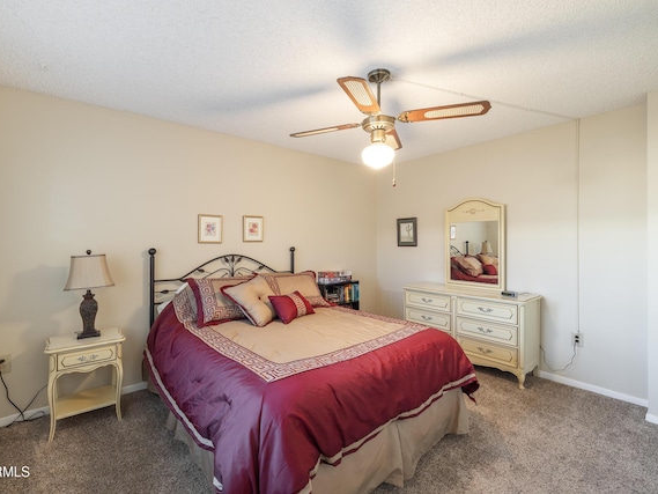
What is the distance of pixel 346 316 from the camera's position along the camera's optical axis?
2.81 meters

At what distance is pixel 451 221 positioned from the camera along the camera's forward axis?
3.97m

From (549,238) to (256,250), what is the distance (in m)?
3.05

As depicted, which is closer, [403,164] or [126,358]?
[126,358]

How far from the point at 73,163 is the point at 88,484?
7.44 feet

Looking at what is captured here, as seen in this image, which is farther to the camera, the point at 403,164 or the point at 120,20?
the point at 403,164

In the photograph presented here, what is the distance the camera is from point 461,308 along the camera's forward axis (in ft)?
11.2

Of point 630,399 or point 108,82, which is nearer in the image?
point 108,82

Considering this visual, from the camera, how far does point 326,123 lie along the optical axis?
302 cm

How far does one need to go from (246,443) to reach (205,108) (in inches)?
100

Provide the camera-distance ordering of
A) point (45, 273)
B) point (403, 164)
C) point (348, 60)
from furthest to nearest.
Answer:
point (403, 164) → point (45, 273) → point (348, 60)

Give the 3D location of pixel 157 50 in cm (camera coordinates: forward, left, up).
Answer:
(190, 104, 119)

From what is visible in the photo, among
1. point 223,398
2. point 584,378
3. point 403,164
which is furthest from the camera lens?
point 403,164

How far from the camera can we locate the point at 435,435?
2.12 m

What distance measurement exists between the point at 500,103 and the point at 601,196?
51.1 inches

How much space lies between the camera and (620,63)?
2.14 m

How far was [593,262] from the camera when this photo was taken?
3008 millimetres

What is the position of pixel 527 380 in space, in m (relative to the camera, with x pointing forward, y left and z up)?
(3.19, -1.94, -1.30)

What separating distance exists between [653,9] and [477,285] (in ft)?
8.68

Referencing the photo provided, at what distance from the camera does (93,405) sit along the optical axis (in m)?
2.28

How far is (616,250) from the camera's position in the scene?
289 cm

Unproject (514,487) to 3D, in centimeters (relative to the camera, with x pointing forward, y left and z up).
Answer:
(179, -101, -132)

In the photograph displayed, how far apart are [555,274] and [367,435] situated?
269 cm
